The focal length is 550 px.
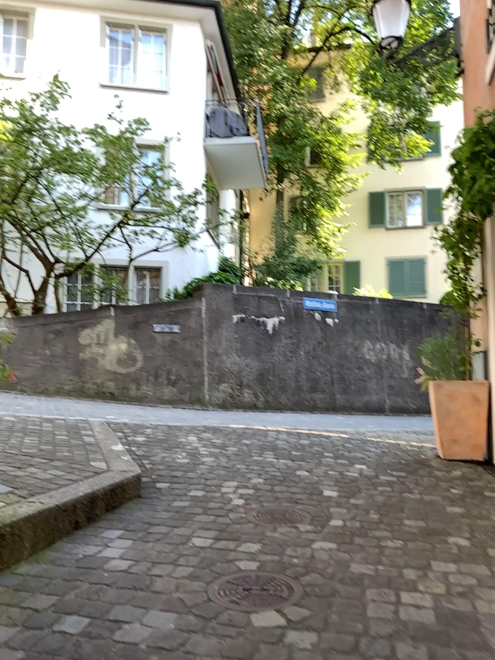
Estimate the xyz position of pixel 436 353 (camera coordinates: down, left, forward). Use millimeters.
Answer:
(213, -1587, 4652)

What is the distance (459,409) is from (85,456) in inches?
113

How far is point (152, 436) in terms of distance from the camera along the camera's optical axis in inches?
176

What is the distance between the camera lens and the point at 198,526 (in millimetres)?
2375

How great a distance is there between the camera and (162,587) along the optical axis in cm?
176

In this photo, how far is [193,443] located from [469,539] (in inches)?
95.7

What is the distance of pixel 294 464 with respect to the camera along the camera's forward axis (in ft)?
12.0

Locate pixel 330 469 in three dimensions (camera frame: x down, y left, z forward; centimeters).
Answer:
(91, -52, 353)

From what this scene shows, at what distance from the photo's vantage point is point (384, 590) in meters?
1.74

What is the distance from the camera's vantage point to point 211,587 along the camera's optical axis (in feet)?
5.77

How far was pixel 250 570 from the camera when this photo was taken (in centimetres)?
191

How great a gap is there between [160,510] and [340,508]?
87 centimetres

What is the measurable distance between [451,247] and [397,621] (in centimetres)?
363

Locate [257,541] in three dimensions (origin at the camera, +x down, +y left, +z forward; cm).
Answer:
(85, -4, 219)

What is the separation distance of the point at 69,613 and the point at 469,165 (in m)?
3.63

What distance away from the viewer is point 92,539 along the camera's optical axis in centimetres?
222

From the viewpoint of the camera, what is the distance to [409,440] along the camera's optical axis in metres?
4.88
